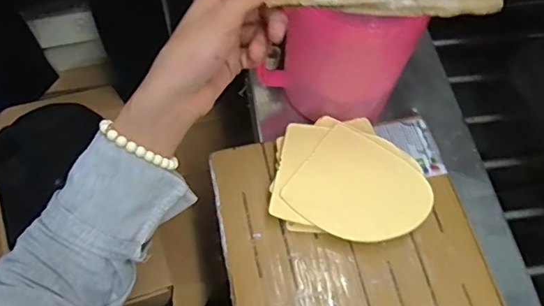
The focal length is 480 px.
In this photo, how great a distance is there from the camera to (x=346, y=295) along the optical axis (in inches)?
17.82

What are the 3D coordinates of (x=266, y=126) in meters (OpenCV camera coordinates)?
(-0.007, -0.032, 0.592)

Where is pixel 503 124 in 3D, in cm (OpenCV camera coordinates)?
(29.8, -3.6, 62.8)

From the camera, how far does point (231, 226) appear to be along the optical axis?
0.49 meters

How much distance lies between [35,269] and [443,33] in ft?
1.89

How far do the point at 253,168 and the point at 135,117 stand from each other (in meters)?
0.19

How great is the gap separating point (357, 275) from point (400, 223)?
6.5 centimetres

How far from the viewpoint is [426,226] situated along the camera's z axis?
1.587 ft

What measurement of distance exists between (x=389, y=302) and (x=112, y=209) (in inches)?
10.46

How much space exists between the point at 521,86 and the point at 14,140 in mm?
695

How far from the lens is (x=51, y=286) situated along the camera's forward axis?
343mm

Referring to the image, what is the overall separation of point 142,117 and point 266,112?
26.6 centimetres

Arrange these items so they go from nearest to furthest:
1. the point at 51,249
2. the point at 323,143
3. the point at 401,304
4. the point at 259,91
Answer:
the point at 51,249
the point at 401,304
the point at 323,143
the point at 259,91

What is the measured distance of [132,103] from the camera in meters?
0.34

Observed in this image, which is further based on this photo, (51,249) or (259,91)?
(259,91)

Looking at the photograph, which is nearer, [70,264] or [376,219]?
[70,264]

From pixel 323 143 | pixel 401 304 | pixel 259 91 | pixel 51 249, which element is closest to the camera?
pixel 51 249

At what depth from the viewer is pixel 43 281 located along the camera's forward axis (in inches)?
13.42

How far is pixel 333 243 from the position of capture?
0.48 meters

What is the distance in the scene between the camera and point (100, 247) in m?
0.35

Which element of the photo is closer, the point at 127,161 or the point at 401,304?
the point at 127,161

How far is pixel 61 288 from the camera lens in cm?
34.5

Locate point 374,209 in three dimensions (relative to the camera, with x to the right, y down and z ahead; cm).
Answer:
(10.0, 5.5, 47.3)
